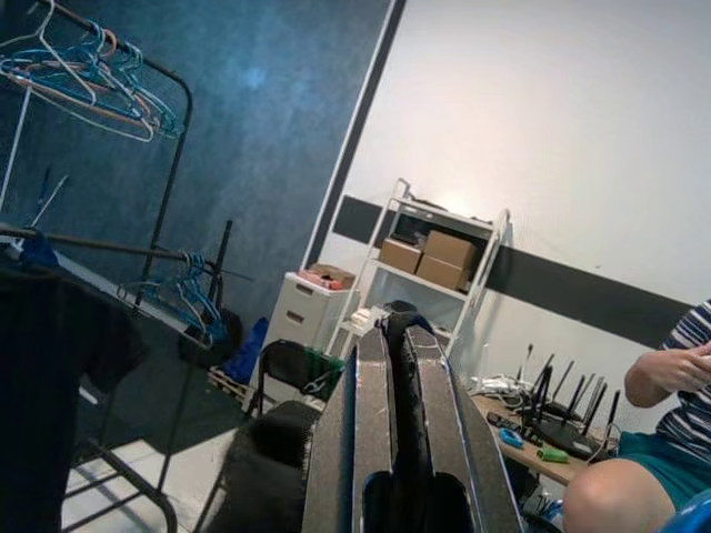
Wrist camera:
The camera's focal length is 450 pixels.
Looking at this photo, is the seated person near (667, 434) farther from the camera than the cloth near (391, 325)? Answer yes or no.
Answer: yes
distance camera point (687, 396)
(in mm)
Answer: around 1074 millimetres
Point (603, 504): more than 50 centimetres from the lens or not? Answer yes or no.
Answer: yes
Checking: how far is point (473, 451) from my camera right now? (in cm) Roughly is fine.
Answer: around 7 centimetres
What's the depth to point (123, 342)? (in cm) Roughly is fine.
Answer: around 90 centimetres
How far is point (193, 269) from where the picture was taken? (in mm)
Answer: around 1236 millimetres
